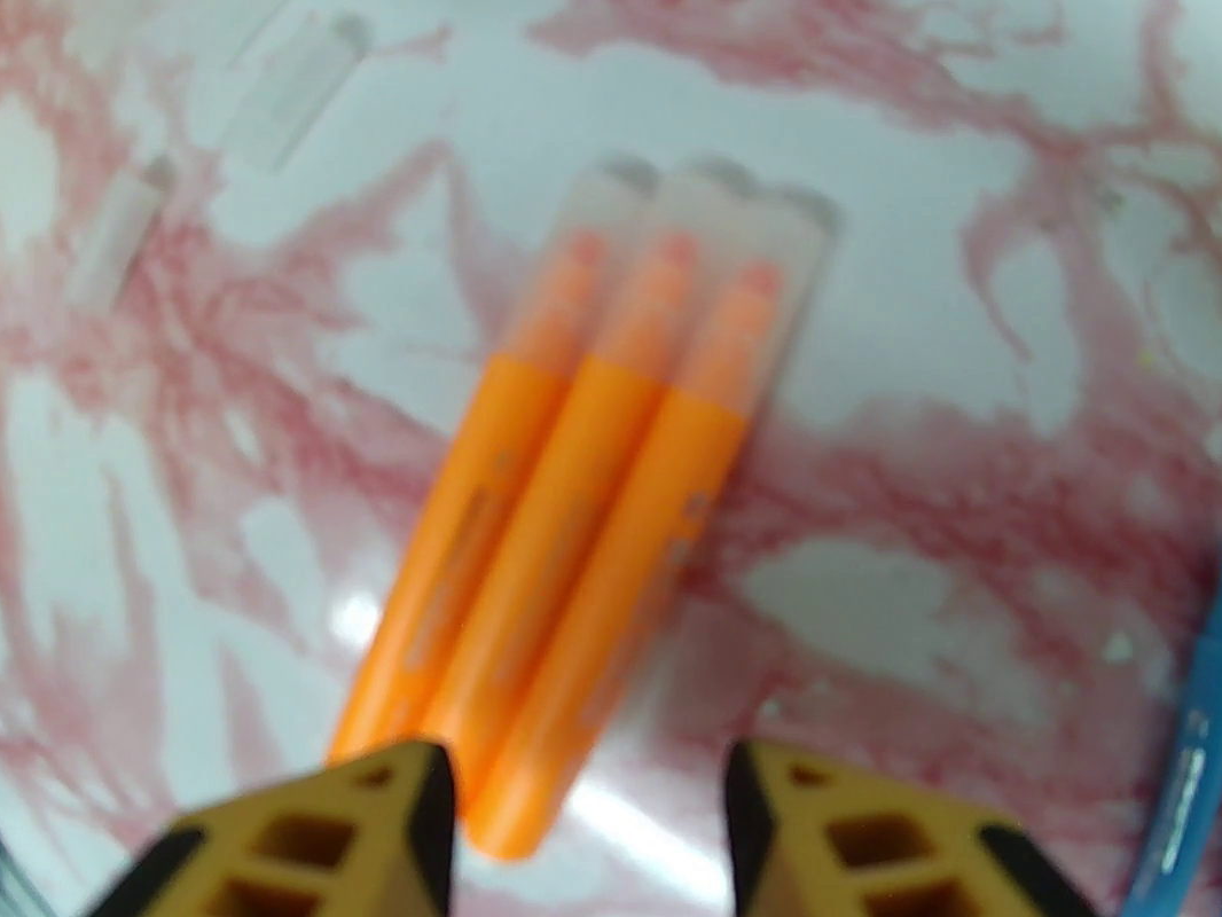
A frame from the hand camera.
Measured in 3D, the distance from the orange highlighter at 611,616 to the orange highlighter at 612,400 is 35 mm.
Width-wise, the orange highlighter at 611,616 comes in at 14 mm.
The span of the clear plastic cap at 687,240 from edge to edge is 16 mm.
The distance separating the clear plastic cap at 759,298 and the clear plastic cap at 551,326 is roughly 37 mm.
